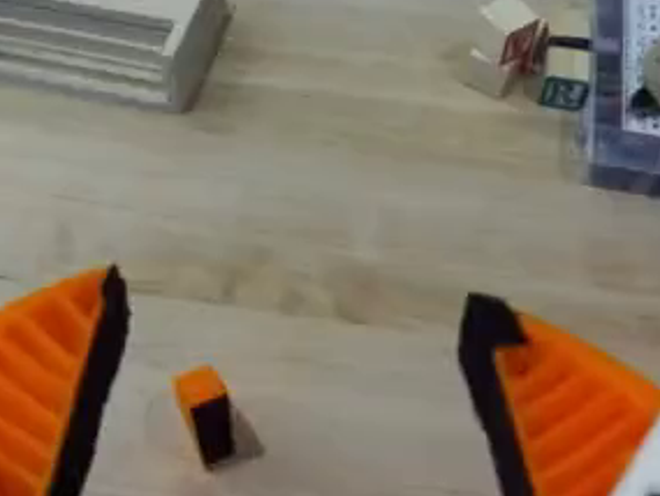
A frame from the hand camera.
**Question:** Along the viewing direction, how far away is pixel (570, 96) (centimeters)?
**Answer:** about 59.2 cm

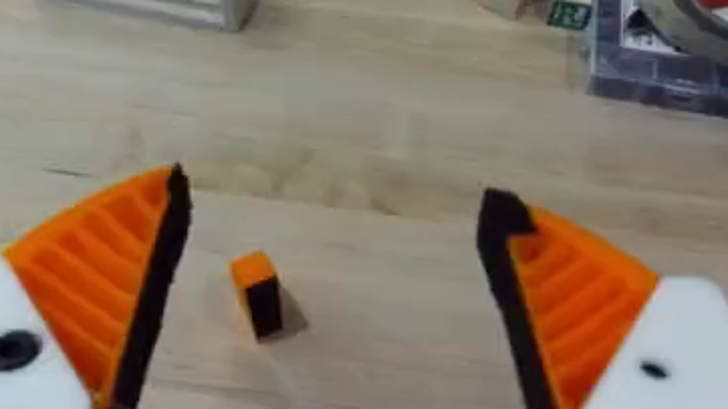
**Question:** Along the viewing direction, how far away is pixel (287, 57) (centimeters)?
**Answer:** about 56.9 cm

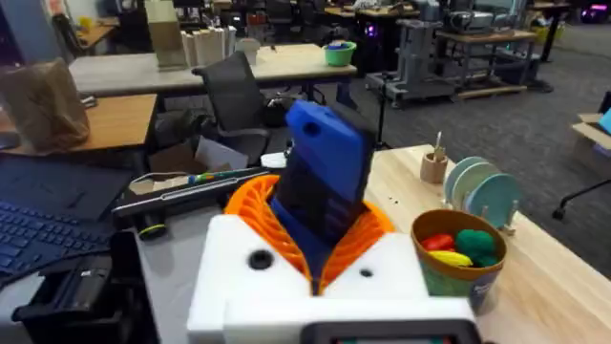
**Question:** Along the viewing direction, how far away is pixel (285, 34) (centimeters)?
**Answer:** about 517.1 cm

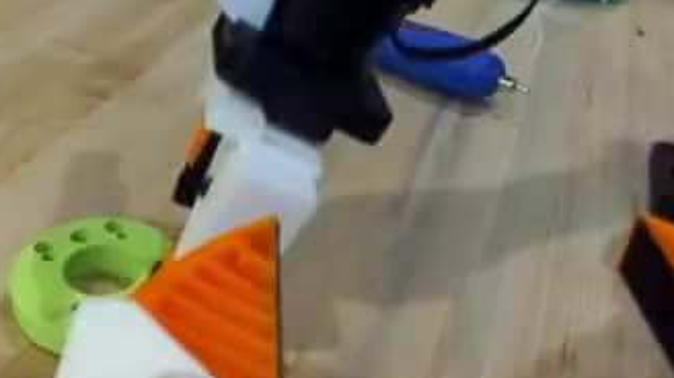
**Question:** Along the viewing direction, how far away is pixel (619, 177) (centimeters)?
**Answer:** about 54.8 cm

